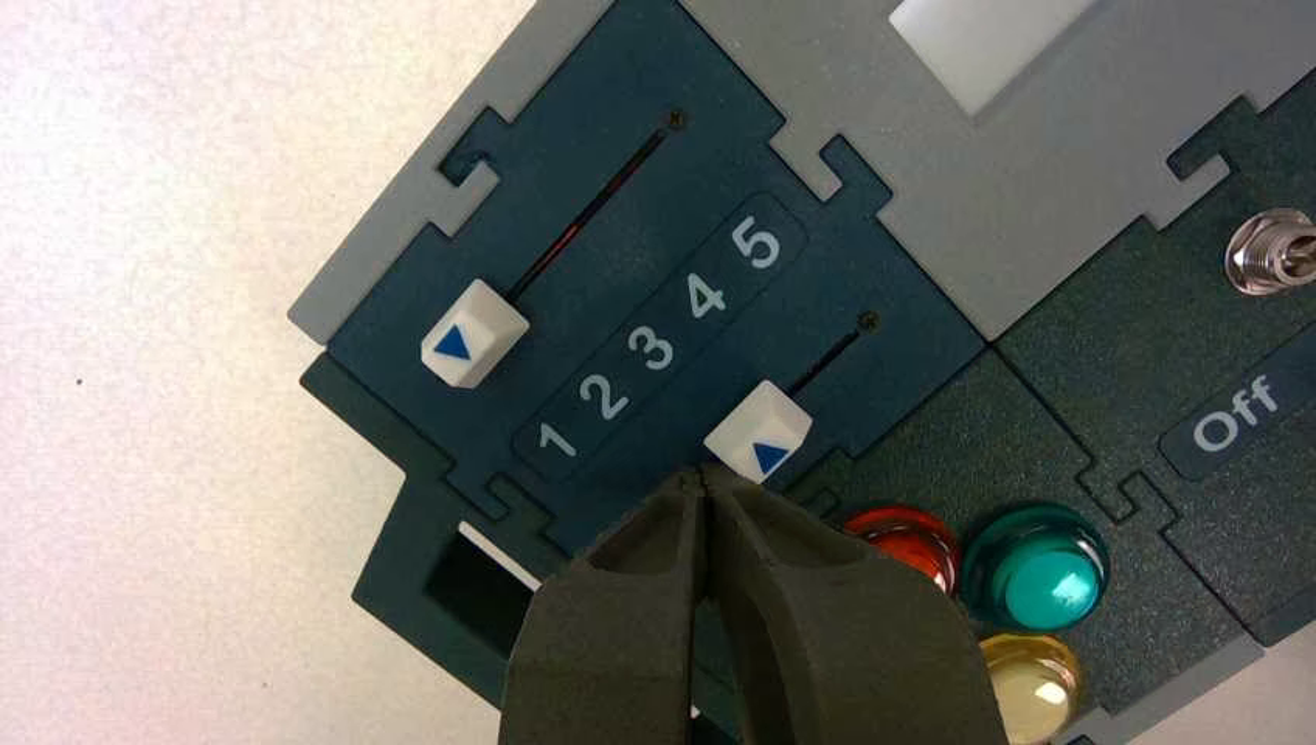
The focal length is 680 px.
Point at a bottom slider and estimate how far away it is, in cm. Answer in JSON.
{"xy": [758, 433], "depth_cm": 13.2}
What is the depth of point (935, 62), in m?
0.123
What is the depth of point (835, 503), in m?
0.150
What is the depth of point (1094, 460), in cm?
14.6
